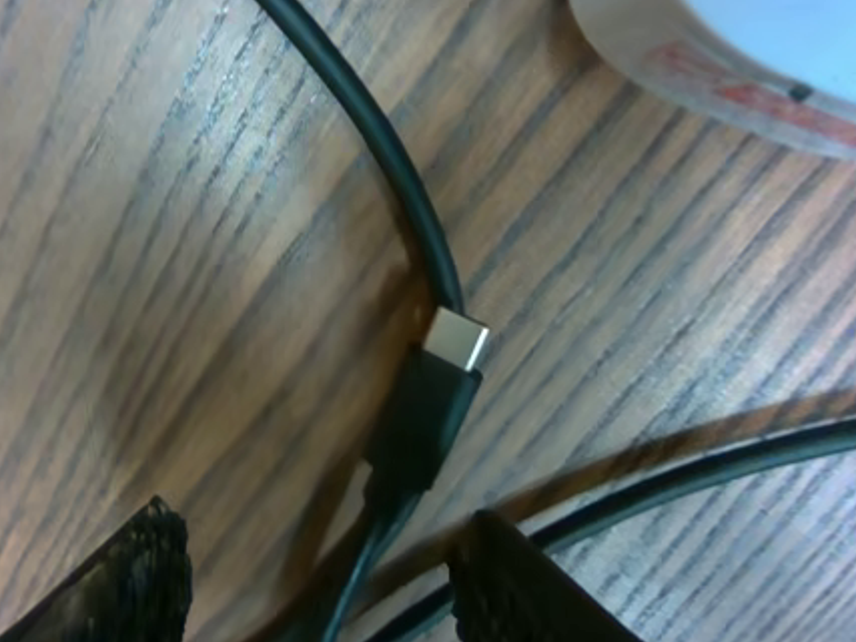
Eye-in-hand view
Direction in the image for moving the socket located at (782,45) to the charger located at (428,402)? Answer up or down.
Down
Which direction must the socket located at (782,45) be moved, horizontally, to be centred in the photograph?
Left
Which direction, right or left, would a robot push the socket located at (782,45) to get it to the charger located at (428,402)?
Left
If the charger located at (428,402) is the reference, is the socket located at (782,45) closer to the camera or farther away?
Closer
